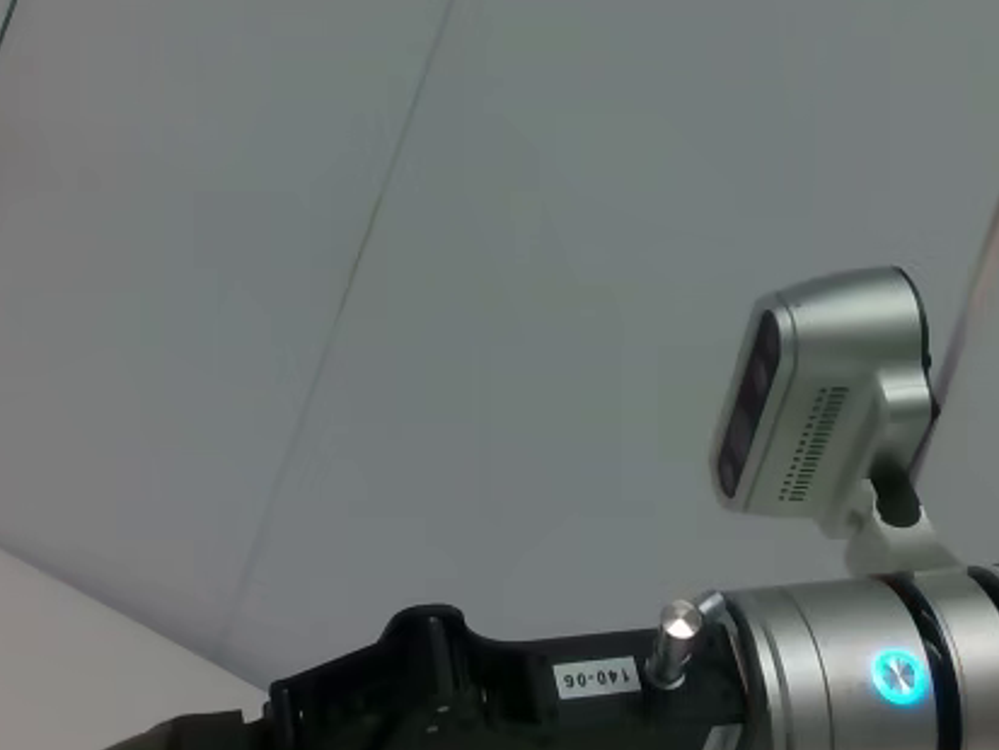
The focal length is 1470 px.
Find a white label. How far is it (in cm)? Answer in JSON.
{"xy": [605, 676], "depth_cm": 38.9}
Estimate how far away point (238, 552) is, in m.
1.00
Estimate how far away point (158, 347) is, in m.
1.07
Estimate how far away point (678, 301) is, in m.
0.88
